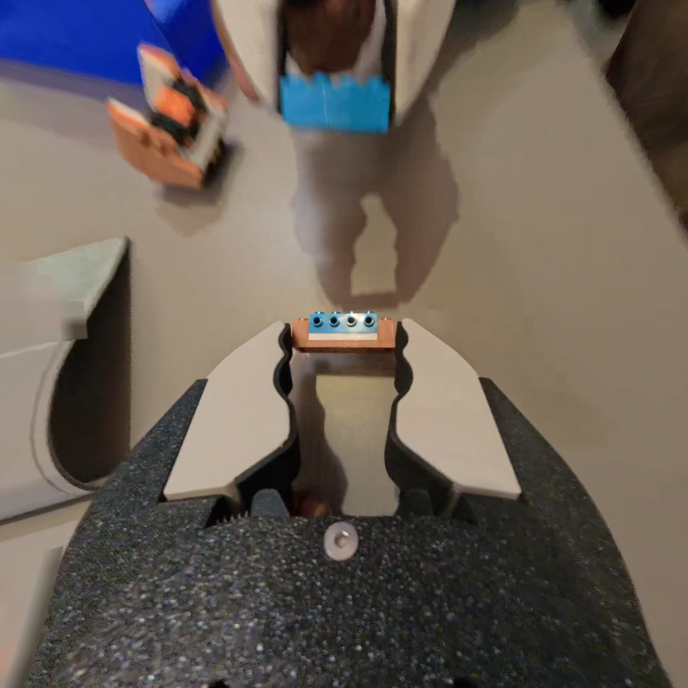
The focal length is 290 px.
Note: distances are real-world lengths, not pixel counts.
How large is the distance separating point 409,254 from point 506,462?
5.50 inches

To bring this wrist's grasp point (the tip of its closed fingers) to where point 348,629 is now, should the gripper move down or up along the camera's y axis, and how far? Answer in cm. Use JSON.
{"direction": "down", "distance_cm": 4.9}

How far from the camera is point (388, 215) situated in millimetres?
190

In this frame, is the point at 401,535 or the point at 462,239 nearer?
the point at 401,535

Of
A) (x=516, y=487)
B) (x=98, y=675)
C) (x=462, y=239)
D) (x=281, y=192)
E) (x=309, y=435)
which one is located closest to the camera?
(x=98, y=675)

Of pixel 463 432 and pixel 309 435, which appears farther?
pixel 309 435

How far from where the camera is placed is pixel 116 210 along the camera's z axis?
20.9cm

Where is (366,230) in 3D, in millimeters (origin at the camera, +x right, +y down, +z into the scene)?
(15, -73, 187)

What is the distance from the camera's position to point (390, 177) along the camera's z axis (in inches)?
7.84

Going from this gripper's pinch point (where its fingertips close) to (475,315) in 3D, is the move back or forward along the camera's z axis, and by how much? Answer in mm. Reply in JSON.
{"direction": "forward", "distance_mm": 19}

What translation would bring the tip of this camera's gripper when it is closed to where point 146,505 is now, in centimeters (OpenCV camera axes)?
(-4.0, 4.2, -8.5)

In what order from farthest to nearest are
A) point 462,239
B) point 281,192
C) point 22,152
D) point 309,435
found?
point 22,152
point 281,192
point 462,239
point 309,435

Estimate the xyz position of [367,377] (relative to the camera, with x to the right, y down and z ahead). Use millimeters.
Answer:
(13, 18, 157)

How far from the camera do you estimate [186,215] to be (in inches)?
7.98

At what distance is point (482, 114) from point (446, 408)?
0.777 ft

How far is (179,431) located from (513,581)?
76mm

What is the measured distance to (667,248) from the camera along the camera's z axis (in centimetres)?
16.7

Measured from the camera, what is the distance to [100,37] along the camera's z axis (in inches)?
8.52

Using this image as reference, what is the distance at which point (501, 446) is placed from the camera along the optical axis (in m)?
0.07

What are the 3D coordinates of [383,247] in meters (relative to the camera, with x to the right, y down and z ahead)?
(0.025, -0.061, 0.182)

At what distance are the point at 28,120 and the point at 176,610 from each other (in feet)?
1.30

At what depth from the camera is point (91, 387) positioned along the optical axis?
0.17 meters

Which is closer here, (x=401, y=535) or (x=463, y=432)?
(x=401, y=535)

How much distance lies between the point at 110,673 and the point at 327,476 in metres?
0.11

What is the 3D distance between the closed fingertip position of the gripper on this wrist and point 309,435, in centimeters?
6.0

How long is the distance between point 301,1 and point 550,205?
17.1cm

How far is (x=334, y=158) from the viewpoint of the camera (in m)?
0.21
